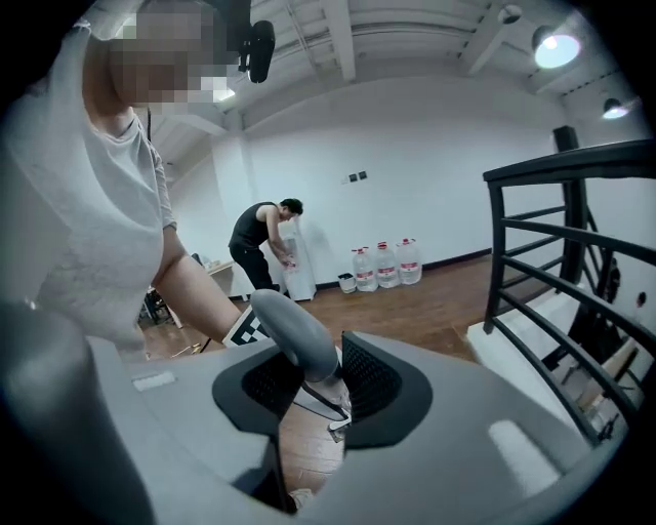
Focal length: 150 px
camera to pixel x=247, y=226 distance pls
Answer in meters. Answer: ~1.437 meters
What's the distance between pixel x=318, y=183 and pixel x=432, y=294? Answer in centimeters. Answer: ~186.0 centimeters
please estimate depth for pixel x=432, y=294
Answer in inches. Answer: ~53.5 inches
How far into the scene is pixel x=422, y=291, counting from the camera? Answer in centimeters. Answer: ~146.8 centimeters
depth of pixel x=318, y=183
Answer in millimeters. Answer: ~1915 millimeters
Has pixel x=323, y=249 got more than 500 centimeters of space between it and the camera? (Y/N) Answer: N
